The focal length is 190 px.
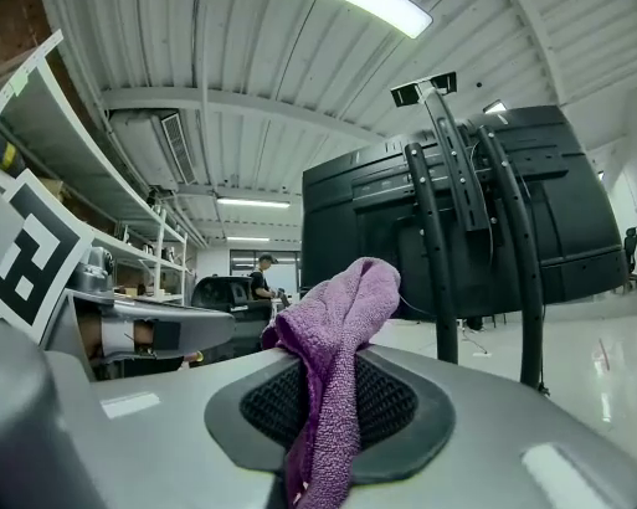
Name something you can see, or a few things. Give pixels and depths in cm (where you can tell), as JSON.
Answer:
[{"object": "cloth", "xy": [330, 353]}, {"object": "screen", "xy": [482, 212], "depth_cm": 36.1}]

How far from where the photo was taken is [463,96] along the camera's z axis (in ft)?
4.082

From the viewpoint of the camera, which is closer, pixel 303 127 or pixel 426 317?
pixel 426 317

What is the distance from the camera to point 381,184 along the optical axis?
0.530 metres

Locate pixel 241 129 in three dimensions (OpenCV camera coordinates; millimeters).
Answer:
(-932, -1457, 1892)

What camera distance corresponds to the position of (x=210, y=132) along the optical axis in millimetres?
1865

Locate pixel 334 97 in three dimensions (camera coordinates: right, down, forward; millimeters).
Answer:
(138, -1571, 1529)

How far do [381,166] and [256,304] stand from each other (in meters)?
0.883

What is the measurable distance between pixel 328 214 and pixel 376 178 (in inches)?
9.84

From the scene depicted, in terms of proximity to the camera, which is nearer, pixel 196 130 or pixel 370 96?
pixel 370 96

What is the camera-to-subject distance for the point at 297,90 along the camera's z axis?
1426 millimetres

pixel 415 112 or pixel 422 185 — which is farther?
pixel 415 112

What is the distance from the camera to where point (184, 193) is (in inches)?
108.55

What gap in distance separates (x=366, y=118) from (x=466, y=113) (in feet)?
3.922

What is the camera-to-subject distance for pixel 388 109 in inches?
64.36

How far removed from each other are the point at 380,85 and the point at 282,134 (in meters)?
1.253

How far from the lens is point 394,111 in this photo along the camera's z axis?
1640mm

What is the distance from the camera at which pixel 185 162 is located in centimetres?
197.3
